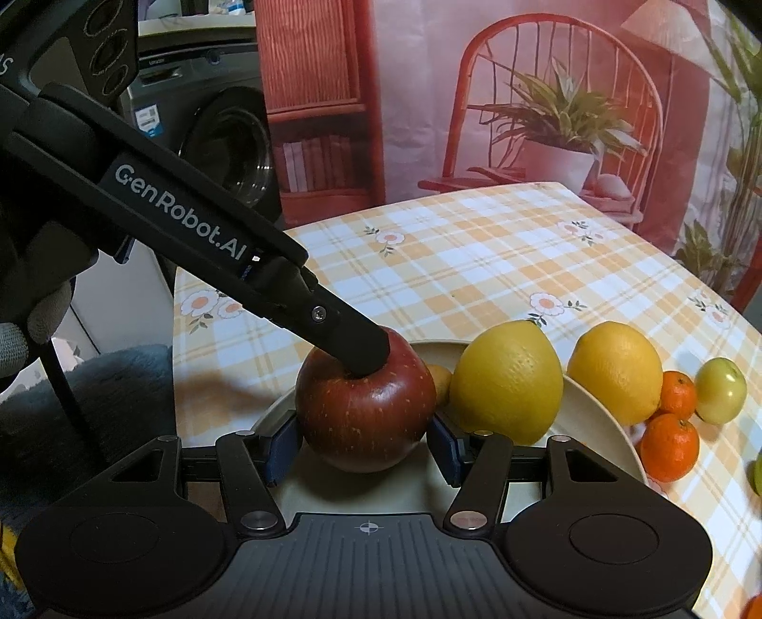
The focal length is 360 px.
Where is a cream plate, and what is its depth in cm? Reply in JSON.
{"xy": [411, 486], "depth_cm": 15.8}
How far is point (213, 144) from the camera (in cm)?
88.6
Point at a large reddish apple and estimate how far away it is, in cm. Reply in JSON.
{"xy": [363, 424], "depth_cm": 11.4}
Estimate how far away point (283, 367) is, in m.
0.230
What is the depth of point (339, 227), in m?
0.376
